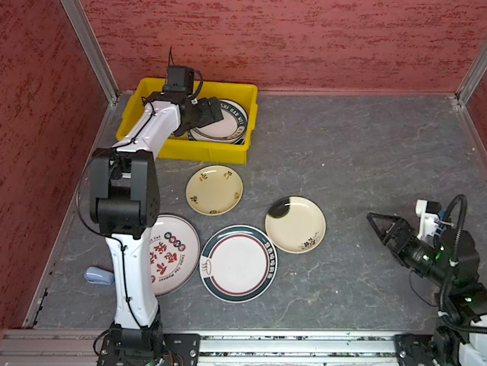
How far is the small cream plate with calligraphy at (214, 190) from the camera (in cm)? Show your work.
True span ≈ 15.3 cm
Endpoints: (214, 163), (214, 217)
Span in the image = 217 - 163 = 54 px
Focal length ≈ 370 px
Depth = focal length × true span / span in the image = 370 × 15.3 / 54 = 104.8 cm
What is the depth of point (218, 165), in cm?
105.3
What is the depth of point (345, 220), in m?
0.95
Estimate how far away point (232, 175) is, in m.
1.03
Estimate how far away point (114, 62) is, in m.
1.19
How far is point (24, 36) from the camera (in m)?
0.84
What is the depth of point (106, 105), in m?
1.28
